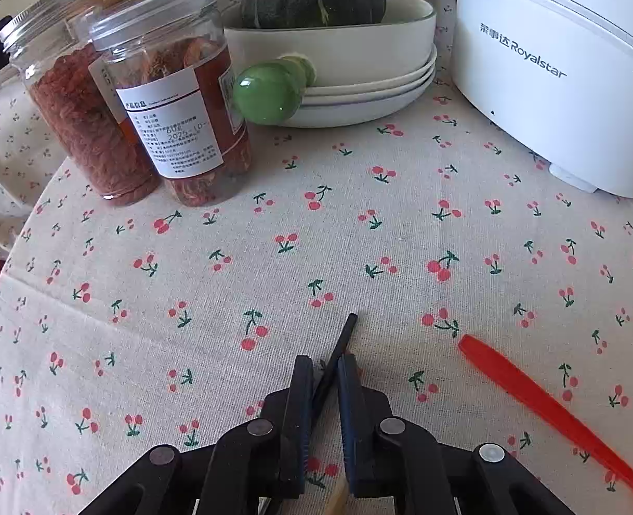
### What's the depth of the surface at [414, 433] in this frame in millimeters? Tell me briefly.
The surface at [414, 433] lies at roughly 70 millimeters from the camera.

### What's the depth of the surface at [393, 442] in this frame in millimeters? Tell me briefly.
The surface at [393, 442] lies at roughly 67 millimeters from the camera.

### What's the depth of the surface at [394, 245] in this frame in millimeters? Tell me briefly.
The surface at [394, 245] lies at roughly 152 millimeters from the camera.

